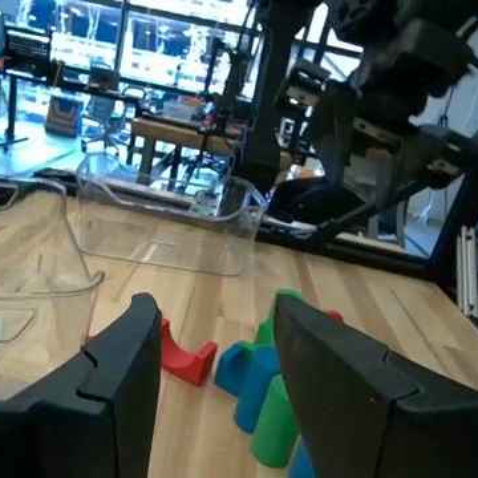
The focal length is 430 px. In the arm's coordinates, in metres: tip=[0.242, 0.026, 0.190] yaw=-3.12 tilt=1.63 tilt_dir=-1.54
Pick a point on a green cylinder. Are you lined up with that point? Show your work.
Green cylinder: pixel (275, 432)
Where the gripper would land if it went straight down: below the image
Offset right in the image ≈ 0.085 m
Offset up in the image ≈ 0.142 m
Image right, in the arm's axes = (cos(yaw), sin(yaw)) = (cos(-3.12), sin(-3.12)) = (-1.000, -0.022)
Image up, in the arm's axes = (-sin(yaw), cos(yaw)) = (0.022, -1.000)
Move = offset right * image right + offset up * image up = 0.085 * (-1.000, -0.022) + 0.142 * (0.022, -1.000) = (-0.082, -0.144) m
Goal = tip + move = (0.242, 0.026) + (-0.082, -0.144) = (0.160, -0.118) m
Length of the move = sqrt((-0.082)^2 + (-0.144)^2) = 0.166 m
Lined up (within 0.02 m)? 0.166 >= 0.02, so no
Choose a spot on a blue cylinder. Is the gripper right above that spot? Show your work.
Blue cylinder: pixel (263, 369)
Where the gripper would land if it went straight down: below the image
Offset right in the image ≈ 0.078 m
Offset up in the image ≈ 0.181 m
Image right, in the arm's axes = (cos(yaw), sin(yaw)) = (cos(-3.12), sin(-3.12)) = (-1.000, -0.022)
Image up, in the arm's axes = (-sin(yaw), cos(yaw)) = (0.022, -1.000)
Move = offset right * image right + offset up * image up = 0.078 * (-1.000, -0.022) + 0.181 * (0.022, -1.000) = (-0.074, -0.183) m
Goal = tip + move = (0.242, 0.026) + (-0.074, -0.183) = (0.168, -0.157) m
Length of the move = sqrt((-0.074)^2 + (-0.183)^2) = 0.197 m
Lined up (within 0.02 m)? 0.197 >= 0.02, so no
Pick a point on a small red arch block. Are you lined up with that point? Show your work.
Small red arch block: pixel (187, 364)
Where the gripper would land if it went straight down: below the image
Offset right in the image ≈ 0.027 m
Offset up in the image ≈ 0.222 m
Image right, in the arm's axes = (cos(yaw), sin(yaw)) = (cos(-3.12), sin(-3.12)) = (-1.000, -0.022)
Image up, in the arm's axes = (-sin(yaw), cos(yaw)) = (0.022, -1.000)
Move = offset right * image right + offset up * image up = 0.027 * (-1.000, -0.022) + 0.222 * (0.022, -1.000) = (-0.022, -0.223) m
Goal = tip + move = (0.242, 0.026) + (-0.022, -0.223) = (0.220, -0.197) m
Length of the move = sqrt((-0.022)^2 + (-0.223)^2) = 0.224 m
Lined up (within 0.02 m)? 0.224 >= 0.02, so no
